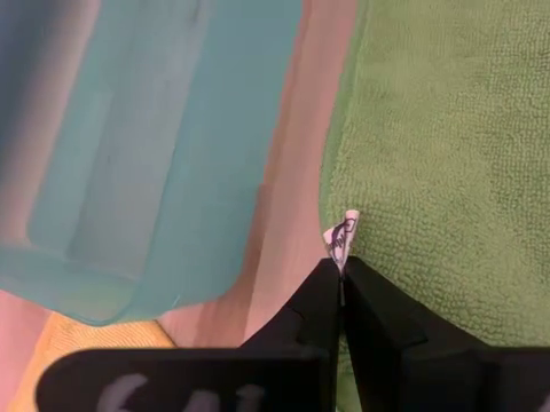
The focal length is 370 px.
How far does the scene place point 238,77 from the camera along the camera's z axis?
8.40 inches

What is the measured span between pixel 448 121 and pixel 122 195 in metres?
0.18

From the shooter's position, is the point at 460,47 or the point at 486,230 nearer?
the point at 486,230

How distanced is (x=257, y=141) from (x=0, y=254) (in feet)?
0.55

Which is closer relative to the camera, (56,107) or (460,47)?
(460,47)

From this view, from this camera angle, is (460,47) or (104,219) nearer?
(460,47)

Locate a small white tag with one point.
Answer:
(340, 234)

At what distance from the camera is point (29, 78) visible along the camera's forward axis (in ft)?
0.85

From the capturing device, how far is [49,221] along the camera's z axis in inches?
9.84

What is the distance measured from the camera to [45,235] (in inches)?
9.75

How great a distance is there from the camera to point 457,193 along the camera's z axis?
0.426 ft

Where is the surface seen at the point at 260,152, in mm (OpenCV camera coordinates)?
(-7, -27, 193)

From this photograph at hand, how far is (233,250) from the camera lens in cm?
18.1

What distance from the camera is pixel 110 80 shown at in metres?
0.26

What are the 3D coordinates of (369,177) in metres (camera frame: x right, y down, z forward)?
(0.037, -0.011, 0.143)

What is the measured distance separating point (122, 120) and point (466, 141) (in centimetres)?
20.5

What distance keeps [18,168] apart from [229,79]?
15.5cm

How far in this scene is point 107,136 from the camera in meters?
0.25
